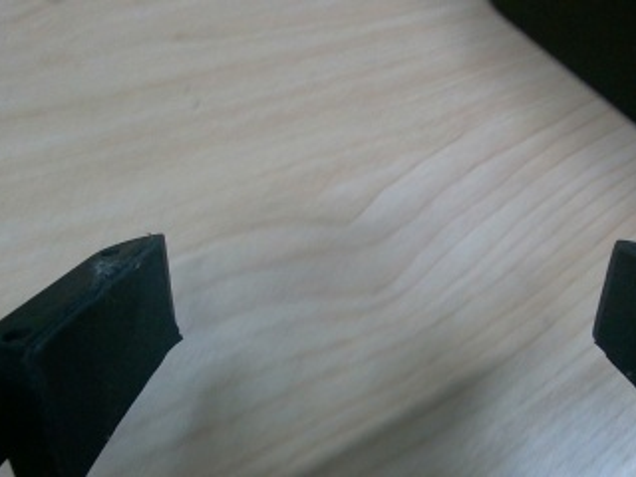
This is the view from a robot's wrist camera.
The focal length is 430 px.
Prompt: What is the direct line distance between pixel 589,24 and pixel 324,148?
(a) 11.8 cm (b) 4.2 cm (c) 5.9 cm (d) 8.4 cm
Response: a

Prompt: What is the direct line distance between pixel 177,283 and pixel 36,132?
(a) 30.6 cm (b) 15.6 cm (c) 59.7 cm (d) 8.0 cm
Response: d

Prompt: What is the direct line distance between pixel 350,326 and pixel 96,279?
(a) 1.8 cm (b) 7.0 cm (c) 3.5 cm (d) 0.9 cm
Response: b

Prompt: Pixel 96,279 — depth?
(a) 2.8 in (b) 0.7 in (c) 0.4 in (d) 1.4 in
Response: a

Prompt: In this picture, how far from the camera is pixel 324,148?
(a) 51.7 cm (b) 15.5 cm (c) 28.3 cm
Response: b

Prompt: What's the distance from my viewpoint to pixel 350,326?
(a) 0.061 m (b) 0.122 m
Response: b

